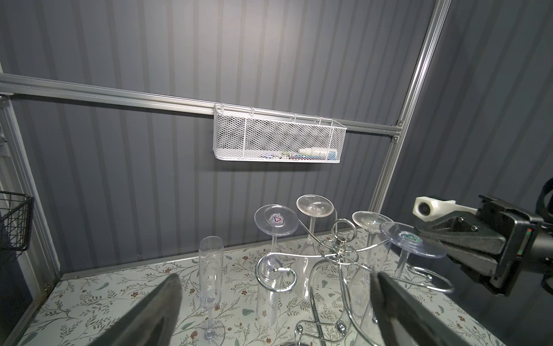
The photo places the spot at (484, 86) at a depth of 0.607 m.
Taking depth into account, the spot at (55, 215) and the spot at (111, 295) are 0.244 m apart.
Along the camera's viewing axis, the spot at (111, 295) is 0.502 m out.
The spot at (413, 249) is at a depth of 0.220 m.
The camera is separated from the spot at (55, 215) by 0.505 m.
